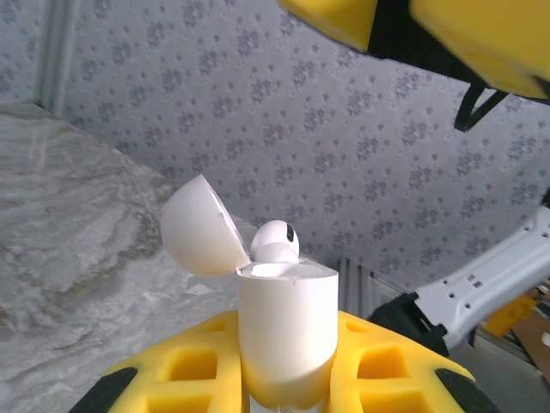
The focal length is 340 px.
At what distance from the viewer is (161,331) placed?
1.279 feet

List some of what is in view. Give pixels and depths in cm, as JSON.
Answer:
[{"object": "white charging case", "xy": [285, 332], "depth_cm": 6.2}]

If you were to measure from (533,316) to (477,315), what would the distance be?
0.577m

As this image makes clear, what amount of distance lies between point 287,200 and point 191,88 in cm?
30.0

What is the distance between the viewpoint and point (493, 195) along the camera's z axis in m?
0.634

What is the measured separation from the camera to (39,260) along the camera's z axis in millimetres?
393

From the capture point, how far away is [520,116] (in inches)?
22.75

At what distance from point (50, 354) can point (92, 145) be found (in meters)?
0.445

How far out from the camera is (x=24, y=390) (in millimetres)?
286

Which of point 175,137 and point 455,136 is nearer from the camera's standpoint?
point 455,136

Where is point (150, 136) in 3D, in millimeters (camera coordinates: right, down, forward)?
(-278, -153, 728)

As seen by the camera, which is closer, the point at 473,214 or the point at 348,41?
the point at 348,41

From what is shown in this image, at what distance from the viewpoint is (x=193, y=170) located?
73.8 centimetres

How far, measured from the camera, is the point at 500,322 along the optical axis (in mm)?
765

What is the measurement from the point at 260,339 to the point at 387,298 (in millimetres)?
670

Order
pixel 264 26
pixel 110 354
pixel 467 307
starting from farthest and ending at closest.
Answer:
pixel 264 26 → pixel 467 307 → pixel 110 354

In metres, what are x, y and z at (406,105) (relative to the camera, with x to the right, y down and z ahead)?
(0.229, -0.184, 0.607)

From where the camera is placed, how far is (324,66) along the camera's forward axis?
0.609 metres
